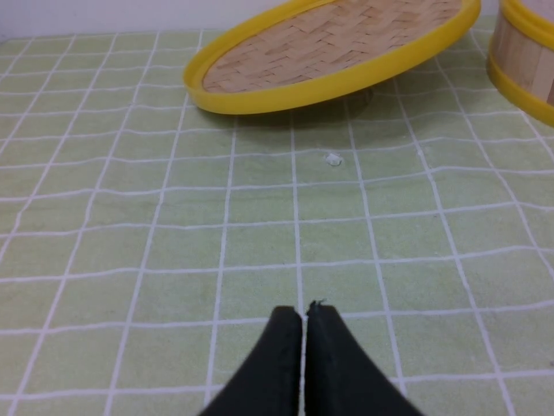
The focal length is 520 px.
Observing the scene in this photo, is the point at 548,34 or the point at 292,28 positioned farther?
the point at 292,28

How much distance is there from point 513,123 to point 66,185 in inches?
13.63

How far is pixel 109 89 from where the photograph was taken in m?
0.487

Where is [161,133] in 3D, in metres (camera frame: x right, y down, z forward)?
(-0.093, -0.061, 0.428)

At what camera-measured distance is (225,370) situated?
0.264m

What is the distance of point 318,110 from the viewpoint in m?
0.446

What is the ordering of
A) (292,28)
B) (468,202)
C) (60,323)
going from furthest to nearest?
1. (292,28)
2. (468,202)
3. (60,323)

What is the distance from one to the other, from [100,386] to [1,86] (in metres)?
0.355

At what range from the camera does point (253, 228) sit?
0.341 metres

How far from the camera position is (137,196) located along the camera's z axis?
37.0 cm

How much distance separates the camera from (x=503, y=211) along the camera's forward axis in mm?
336

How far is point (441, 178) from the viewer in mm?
366

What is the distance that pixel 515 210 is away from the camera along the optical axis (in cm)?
33.6

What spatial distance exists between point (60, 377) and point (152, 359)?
0.148 feet

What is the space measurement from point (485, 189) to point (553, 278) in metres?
0.082

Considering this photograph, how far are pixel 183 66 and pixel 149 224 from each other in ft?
0.738

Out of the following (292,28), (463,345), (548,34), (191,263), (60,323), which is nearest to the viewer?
(463,345)

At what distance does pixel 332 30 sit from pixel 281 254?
11.21 inches

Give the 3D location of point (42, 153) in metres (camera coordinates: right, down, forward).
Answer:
(-0.182, -0.042, 0.414)

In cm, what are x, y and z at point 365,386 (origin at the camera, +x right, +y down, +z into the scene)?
(1.4, 2.8, 8.1)

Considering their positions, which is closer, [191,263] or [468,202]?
[191,263]

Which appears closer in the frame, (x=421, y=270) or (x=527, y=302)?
(x=527, y=302)

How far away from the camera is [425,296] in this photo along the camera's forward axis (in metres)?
0.291
